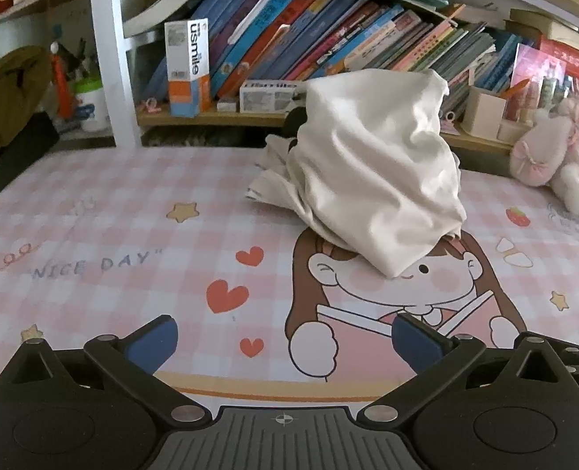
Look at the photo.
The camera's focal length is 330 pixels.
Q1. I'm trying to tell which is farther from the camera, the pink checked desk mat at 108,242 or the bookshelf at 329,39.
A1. bookshelf

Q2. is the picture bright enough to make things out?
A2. yes, it's well lit

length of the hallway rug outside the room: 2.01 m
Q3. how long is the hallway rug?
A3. the hallway rug is 2.01 m long.

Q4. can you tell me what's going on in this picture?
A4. a gripper is over a pink checked mat with cartoon drawings, with a crumpled pale cloth lying on it and a row of books behind.

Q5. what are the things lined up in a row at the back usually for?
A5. they're books, which are normally used for reading.

